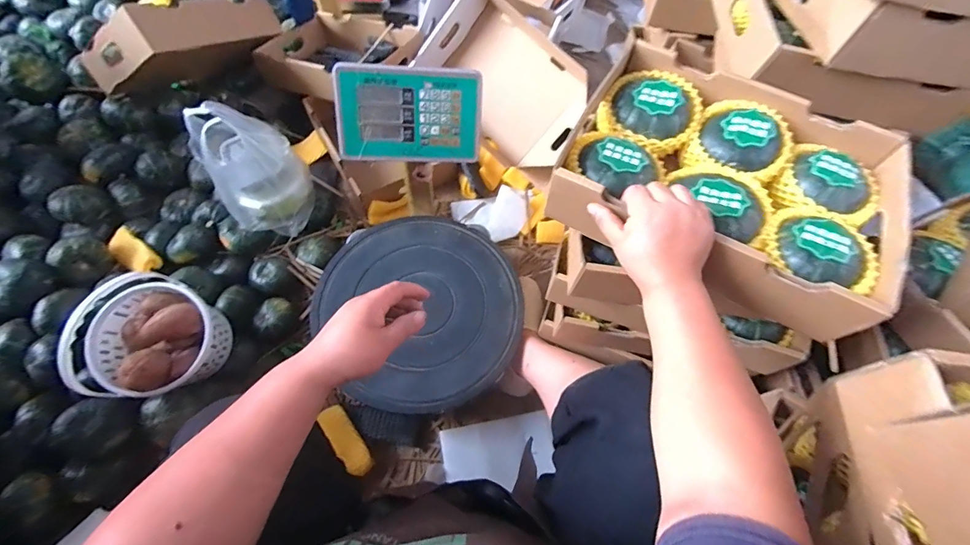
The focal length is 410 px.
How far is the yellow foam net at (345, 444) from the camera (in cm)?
73.4
